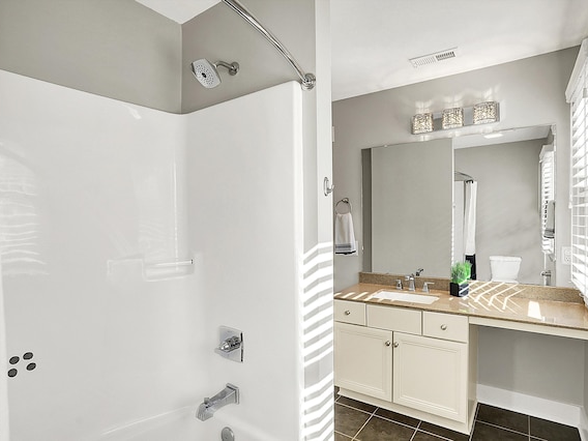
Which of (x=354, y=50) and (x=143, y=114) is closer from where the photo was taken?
(x=143, y=114)

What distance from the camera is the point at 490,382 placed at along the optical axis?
2.77 m

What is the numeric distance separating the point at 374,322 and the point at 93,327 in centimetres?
186

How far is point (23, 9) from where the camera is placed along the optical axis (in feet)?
4.75

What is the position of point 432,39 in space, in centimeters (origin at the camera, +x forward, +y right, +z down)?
(231, 92, -120)

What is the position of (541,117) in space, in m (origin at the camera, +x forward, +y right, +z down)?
(2.53, 1.81, -0.75)

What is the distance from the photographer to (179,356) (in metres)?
1.90

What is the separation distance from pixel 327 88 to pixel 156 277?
4.16 feet

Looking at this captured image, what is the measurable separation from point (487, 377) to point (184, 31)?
3.28 metres

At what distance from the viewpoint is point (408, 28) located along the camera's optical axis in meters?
2.17

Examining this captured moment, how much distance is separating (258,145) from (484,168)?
2111 millimetres

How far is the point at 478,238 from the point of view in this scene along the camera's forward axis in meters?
2.84

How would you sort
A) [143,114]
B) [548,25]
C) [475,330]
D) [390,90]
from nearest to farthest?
[143,114]
[548,25]
[475,330]
[390,90]

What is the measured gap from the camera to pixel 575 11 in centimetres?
200

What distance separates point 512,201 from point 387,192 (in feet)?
3.25

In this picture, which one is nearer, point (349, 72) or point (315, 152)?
point (315, 152)

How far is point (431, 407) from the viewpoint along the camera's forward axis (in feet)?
7.95

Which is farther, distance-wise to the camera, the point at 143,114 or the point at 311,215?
the point at 143,114

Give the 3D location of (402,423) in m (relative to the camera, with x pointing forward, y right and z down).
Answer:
(2.52, 0.78, 1.47)

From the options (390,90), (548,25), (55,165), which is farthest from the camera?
(390,90)

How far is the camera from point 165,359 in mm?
1853

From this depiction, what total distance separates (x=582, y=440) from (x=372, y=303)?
5.14 feet

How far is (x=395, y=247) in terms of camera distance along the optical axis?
3181mm
